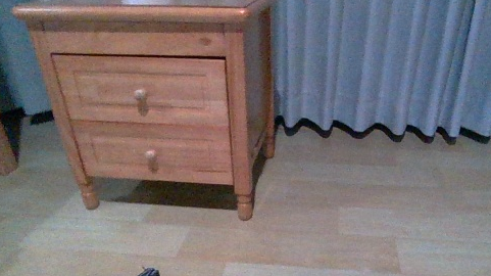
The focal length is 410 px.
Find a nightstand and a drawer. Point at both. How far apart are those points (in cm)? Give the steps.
Nightstand: at (158, 80), depth ≈ 82.5 cm
Drawer: at (105, 88), depth ≈ 84.3 cm
Difference across the image ≈ 11.8 cm
Depth difference = 84.3 - 82.5 = 1.8 cm
Total distance = sqrt(difference across the image^2 + depth difference^2) = sqrt(11.8^2 + 1.8^2) = 11.9 cm
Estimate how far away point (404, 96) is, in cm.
120.0
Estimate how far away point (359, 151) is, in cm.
134.8
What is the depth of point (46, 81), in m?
0.842
